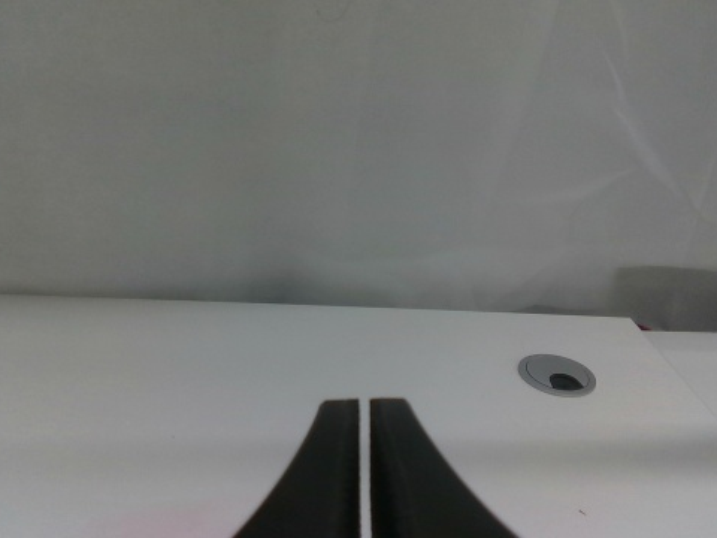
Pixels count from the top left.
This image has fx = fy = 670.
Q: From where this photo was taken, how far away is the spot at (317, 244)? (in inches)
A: 24 inches, roughly.
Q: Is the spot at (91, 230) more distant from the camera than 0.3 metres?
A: yes
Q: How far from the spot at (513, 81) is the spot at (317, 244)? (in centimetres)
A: I get 22 centimetres.
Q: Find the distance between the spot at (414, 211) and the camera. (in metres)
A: Close to 0.61 metres.
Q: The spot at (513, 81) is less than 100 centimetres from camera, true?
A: yes
